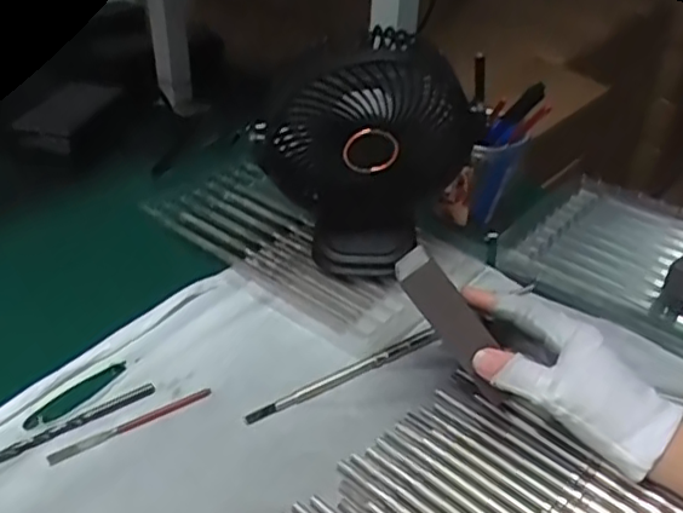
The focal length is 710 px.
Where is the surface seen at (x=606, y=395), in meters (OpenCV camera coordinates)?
(0.154, 0.081, 0.414)

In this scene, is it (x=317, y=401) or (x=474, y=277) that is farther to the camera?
(x=474, y=277)

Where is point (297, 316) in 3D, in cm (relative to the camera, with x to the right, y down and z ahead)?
(-3.5, 4.7, 55.8)

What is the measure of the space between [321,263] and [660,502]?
0.29 metres

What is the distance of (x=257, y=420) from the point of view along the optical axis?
1.536 ft

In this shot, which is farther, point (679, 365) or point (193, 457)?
point (679, 365)

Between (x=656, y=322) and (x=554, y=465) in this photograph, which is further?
(x=656, y=322)

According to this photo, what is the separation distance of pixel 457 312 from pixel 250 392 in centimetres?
15.4

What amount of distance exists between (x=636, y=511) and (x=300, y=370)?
230 mm

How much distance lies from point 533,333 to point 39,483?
1.026 ft

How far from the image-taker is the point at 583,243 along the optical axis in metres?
0.61

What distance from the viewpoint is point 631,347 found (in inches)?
20.68

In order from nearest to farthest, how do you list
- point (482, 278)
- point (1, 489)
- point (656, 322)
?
point (1, 489), point (656, 322), point (482, 278)

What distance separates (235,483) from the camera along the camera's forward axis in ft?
1.39

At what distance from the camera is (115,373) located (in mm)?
494

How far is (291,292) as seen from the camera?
57.8 centimetres

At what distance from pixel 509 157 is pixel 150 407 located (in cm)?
36.6

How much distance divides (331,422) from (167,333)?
0.15 m

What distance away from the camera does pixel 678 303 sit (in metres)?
0.54

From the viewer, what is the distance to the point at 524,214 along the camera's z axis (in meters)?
0.65

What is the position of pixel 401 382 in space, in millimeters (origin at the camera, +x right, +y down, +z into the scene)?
(42, 88, 496)

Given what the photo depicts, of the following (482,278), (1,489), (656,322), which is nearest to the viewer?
(1,489)

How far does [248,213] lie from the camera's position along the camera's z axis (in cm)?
66.0
